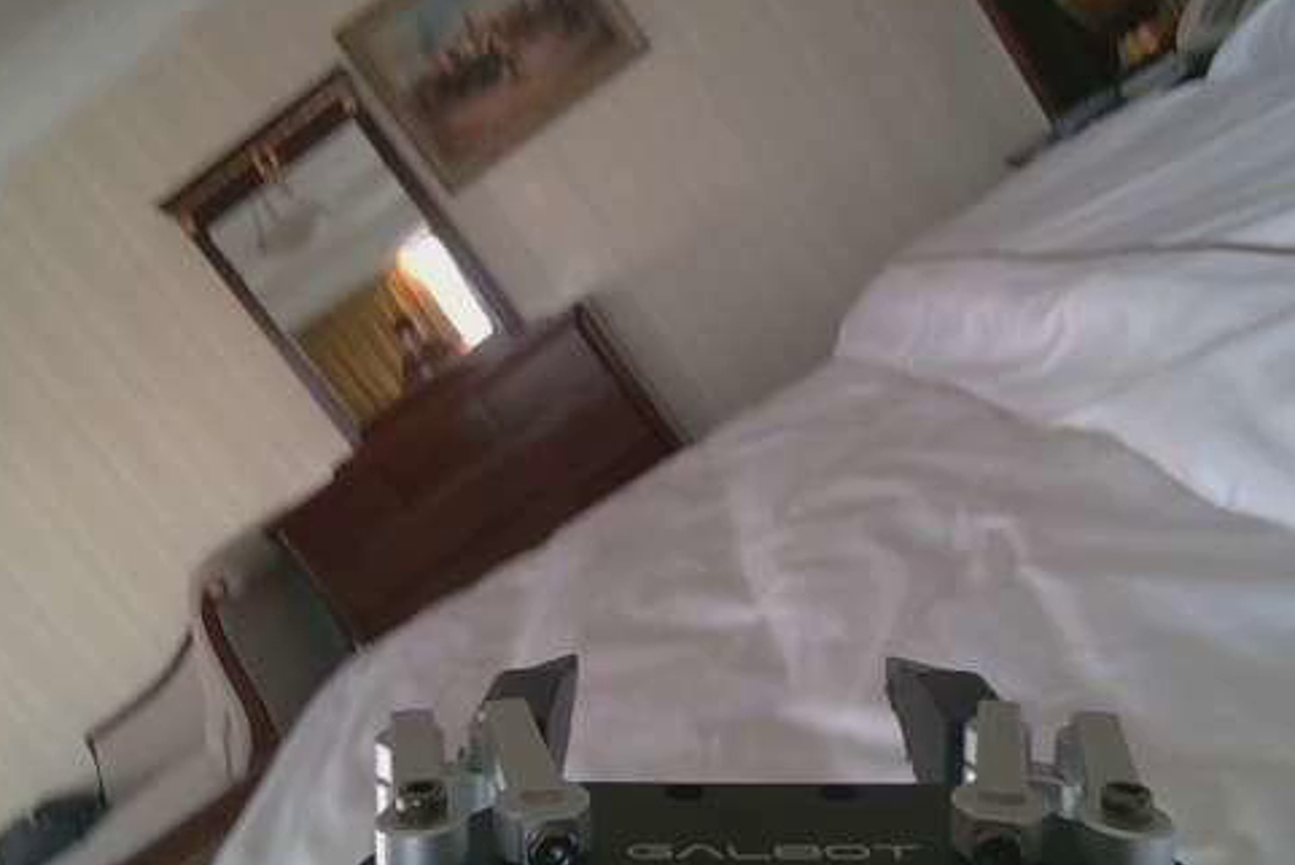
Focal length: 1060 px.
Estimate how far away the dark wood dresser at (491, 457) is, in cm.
320.0
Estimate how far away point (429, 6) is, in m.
3.299
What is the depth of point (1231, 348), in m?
0.586
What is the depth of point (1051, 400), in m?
0.824
